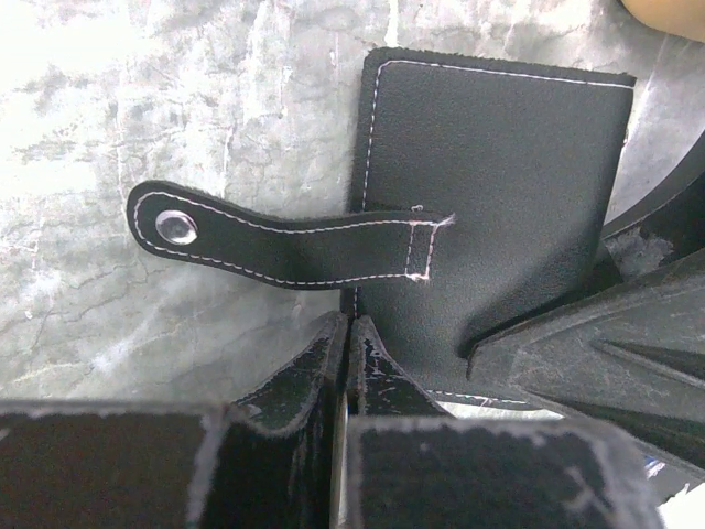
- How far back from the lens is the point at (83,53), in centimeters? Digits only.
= 10.1
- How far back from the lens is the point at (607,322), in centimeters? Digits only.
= 12.3
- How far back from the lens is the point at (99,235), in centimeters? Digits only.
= 11.4
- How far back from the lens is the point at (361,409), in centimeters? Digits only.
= 7.8
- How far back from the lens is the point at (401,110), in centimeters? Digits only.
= 12.4
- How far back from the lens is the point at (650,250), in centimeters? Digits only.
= 15.4
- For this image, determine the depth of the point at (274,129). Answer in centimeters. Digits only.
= 12.5
